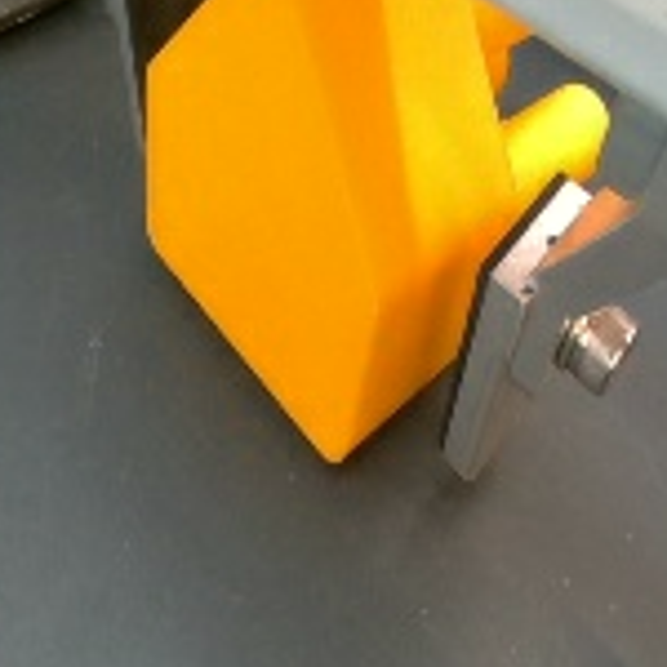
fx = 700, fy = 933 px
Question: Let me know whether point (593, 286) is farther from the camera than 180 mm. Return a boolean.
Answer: false

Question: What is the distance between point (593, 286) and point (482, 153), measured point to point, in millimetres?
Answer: 30

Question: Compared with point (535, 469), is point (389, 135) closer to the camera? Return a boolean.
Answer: true

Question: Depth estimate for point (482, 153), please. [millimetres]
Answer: 127

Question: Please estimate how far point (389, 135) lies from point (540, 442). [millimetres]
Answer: 61

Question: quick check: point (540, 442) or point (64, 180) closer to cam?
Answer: point (540, 442)

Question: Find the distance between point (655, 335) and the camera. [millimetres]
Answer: 165

